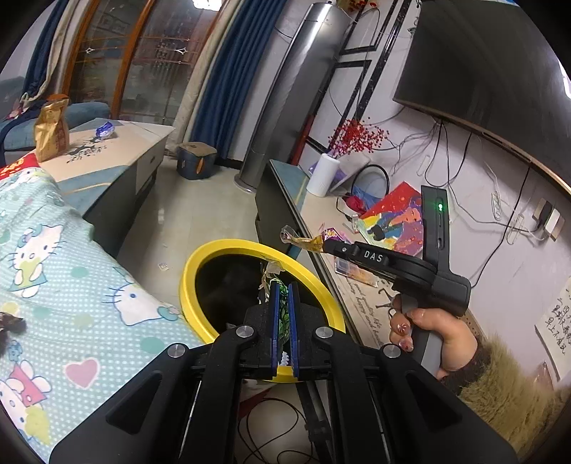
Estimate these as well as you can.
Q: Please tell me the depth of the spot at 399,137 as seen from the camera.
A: 85.7 cm.
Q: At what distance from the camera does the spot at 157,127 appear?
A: 116.3 cm.
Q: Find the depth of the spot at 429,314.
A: 15.3 cm.
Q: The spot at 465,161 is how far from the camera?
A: 54.7 cm.
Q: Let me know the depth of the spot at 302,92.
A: 145.0 cm.
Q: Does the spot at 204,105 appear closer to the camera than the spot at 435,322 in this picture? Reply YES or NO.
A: NO.
